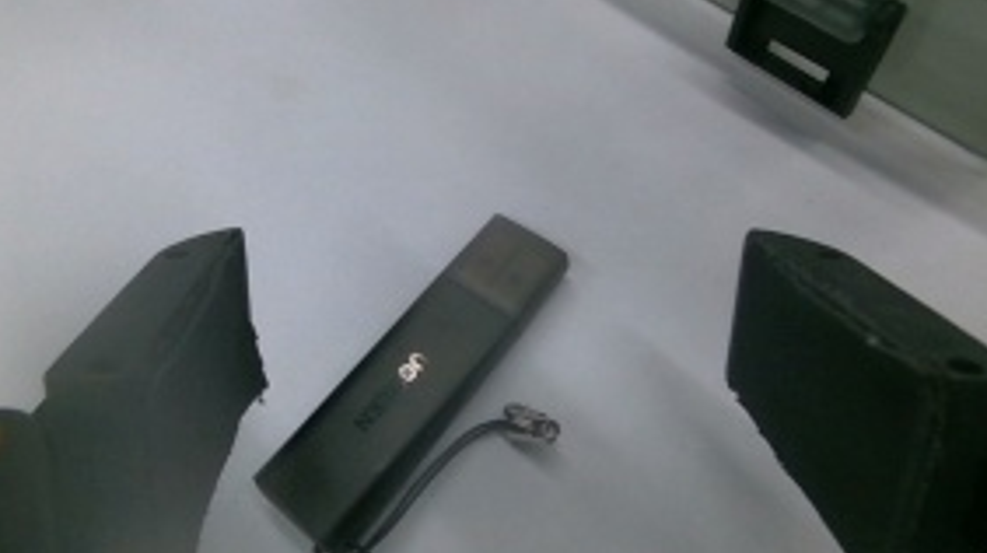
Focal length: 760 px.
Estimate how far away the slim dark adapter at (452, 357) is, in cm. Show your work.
Actual size ≈ 6.0 cm
Endpoints: (300, 526), (554, 246)
Size in pixels = √((554 − 300)² + (526 − 246)²) = 378 px
Depth = focal length × actual size / size in pixels = 760 × 6.0 / 378 = 12.1 cm
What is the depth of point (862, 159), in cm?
13.8
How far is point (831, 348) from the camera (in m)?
0.071
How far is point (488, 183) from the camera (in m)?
0.148
